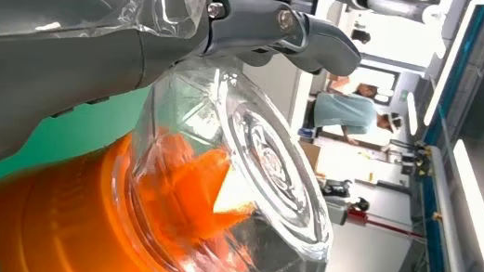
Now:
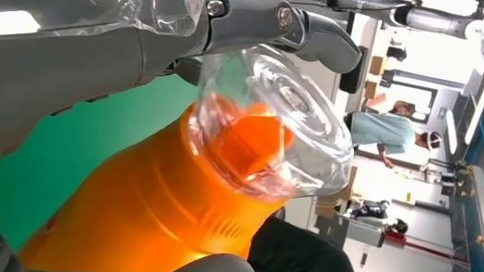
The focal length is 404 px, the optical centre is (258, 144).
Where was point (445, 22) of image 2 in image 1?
[404, 6]
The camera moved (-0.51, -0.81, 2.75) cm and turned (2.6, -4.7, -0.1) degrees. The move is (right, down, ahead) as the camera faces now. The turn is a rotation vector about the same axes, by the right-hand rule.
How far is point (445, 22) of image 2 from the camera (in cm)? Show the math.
In image 1: (404, 6)
Lens distortion: small
Without the rotation = (404, 6) rotated by (-2.6, 4.7, 0.1) degrees = (440, 22)
Shift in x = 440 - 445 = -5 px, too small to triangulate
Depth by eye ≈ 151.8 cm
